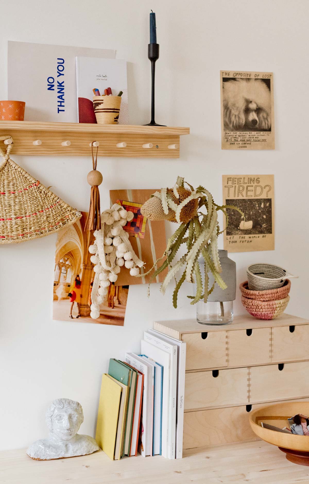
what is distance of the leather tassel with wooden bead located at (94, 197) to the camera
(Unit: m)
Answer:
Somewhere near 2.09 meters.
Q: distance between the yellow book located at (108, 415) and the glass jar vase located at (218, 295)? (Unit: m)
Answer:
The distance is about 0.47 meters.
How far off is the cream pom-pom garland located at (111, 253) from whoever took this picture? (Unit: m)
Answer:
Maybe 2.17 meters.
